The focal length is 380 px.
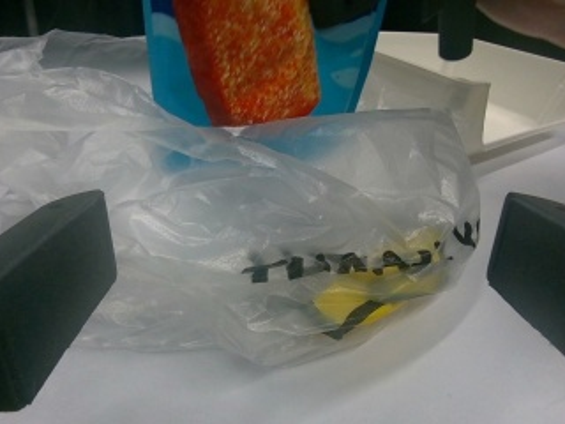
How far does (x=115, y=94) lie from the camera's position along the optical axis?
165mm

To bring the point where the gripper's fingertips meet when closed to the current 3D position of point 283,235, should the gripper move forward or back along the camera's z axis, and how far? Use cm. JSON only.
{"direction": "forward", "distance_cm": 5.2}

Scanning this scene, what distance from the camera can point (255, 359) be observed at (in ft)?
0.532

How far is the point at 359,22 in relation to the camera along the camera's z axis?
8.17 inches

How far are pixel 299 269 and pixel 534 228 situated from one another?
0.100 metres

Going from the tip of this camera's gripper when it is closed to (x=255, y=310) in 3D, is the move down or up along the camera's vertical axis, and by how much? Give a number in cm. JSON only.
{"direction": "down", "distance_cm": 3.9}

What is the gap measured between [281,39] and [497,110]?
43.1cm

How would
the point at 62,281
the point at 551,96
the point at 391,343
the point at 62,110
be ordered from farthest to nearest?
the point at 551,96 → the point at 391,343 → the point at 62,110 → the point at 62,281

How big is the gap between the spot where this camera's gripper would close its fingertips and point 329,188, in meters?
0.058

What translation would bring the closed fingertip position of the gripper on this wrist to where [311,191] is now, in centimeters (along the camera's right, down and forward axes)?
(0.5, -1.1, 5.3)

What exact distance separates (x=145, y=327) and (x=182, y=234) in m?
0.049

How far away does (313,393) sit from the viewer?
0.167 m

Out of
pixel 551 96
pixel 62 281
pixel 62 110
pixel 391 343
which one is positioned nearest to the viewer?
pixel 62 281

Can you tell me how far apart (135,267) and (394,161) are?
133 millimetres

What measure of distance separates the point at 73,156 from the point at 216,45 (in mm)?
86

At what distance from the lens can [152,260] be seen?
15.4cm

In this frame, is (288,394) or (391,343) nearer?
(288,394)

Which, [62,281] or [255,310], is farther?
[255,310]

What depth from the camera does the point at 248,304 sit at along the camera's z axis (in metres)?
0.160

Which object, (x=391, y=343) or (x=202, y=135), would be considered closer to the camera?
(x=202, y=135)

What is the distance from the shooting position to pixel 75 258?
0.246 feet

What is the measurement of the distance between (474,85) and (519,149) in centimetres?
17.2

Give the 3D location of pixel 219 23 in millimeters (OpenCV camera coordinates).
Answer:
(-30, -89, 180)

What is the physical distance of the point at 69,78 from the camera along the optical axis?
0.159 metres

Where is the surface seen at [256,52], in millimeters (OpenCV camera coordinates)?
(-13, -81, 194)

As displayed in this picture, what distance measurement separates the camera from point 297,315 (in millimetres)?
160

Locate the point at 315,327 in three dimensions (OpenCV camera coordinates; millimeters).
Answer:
(14, 48, 160)
